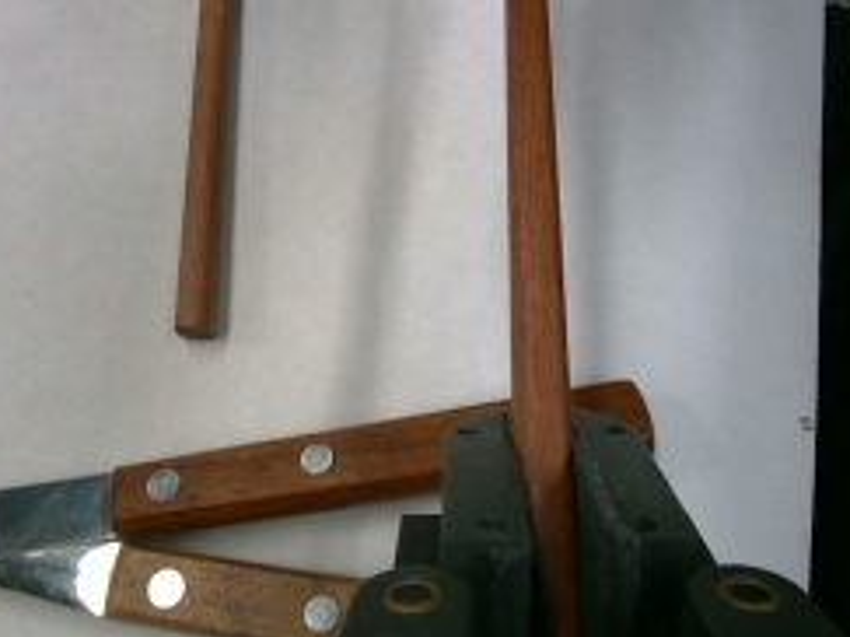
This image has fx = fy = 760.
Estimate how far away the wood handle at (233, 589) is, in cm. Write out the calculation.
True size: about 1.3 cm
Edge pixels: (225, 636), (238, 560)
Apparent size = sqrt((238 - 225)^2 + (636 - 560)^2) = 77 px
Depth = focal length * true size / apparent size = 760 * 1.3 / 77 = 12.8 cm
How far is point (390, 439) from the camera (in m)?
0.138
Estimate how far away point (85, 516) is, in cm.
13.4
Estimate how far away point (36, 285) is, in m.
0.157
